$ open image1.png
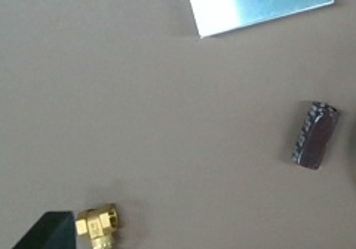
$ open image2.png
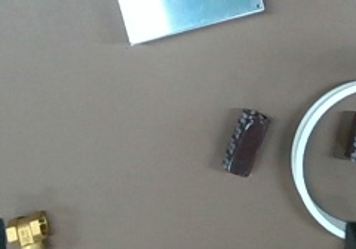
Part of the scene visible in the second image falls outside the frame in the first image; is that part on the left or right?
right

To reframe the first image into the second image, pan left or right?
right

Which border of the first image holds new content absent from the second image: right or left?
left

